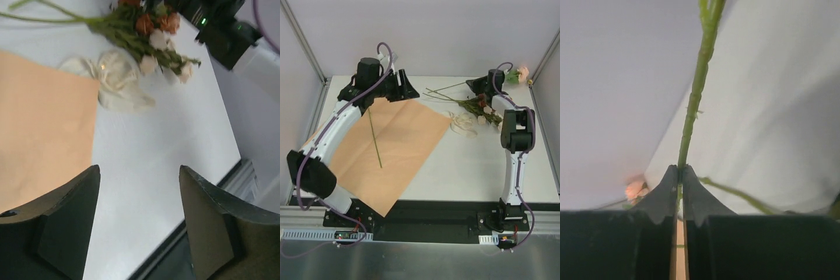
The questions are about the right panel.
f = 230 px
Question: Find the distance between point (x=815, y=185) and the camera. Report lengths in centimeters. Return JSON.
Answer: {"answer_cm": 17.2}

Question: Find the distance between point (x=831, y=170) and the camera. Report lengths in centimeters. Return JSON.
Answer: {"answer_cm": 16.0}

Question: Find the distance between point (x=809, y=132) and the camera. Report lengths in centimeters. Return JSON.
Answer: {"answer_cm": 16.8}

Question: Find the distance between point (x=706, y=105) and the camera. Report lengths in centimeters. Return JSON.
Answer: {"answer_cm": 27.9}

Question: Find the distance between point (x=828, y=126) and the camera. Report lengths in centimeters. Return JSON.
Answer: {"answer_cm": 15.6}

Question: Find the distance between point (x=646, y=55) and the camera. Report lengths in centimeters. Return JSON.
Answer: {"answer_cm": 22.8}

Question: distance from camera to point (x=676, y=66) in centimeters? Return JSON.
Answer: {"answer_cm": 26.5}

